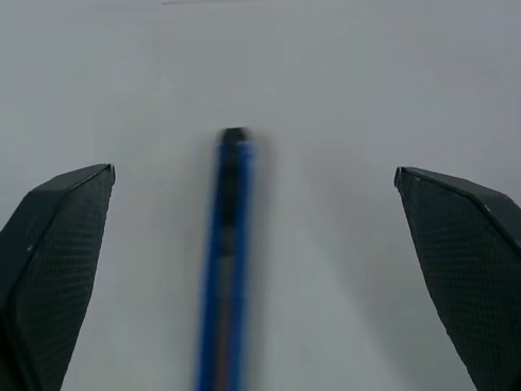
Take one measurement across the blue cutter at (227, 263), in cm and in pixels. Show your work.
Physical span ≈ 1.5 cm
Opposite edges: (207, 262), (246, 265)
Apparent span = √((246 − 207)² + (265 − 262)²) = 39 px
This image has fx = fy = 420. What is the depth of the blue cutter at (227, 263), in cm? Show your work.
Distance from the camera = focal length × physical span ÷ apparent span = 420 × 1.5 ÷ 39 = 16.2 cm
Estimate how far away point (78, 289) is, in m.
0.077
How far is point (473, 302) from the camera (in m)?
0.071
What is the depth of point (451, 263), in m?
0.078
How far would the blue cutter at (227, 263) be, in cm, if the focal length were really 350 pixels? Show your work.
Distance from the camera = focal length × physical span ÷ apparent span = 350 × 1.5 ÷ 39 = 13.5 cm
